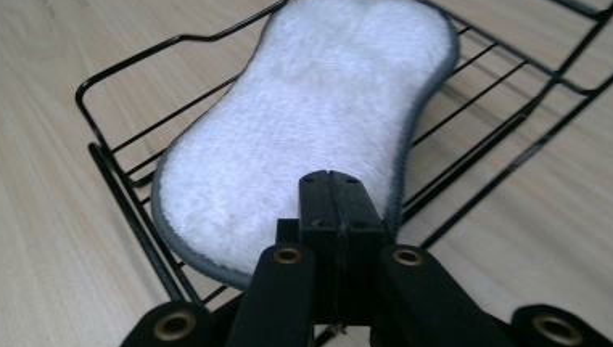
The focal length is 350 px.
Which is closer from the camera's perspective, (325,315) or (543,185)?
(325,315)

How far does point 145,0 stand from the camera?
0.917 feet

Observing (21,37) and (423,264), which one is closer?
(423,264)

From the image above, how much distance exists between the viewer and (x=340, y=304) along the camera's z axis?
0.255 ft

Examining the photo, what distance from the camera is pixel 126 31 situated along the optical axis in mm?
260

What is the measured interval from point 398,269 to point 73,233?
0.179 meters

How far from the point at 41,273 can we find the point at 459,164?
0.723 feet

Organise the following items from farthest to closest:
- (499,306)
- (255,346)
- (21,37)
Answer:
(21,37), (499,306), (255,346)

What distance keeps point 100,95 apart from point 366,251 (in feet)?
0.736

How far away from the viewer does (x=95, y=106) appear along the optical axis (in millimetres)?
222

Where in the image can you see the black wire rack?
[124,193]

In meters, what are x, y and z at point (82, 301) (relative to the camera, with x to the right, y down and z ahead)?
(-0.105, 0.060, 0.160)

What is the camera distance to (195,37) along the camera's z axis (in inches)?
9.83

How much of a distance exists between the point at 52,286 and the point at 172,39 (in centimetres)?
17.8

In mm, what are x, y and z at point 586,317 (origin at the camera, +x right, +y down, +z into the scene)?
(116, 60, 149)

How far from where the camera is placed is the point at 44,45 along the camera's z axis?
257 mm

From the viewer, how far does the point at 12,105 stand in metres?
0.227

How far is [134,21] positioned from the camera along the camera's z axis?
0.265 m
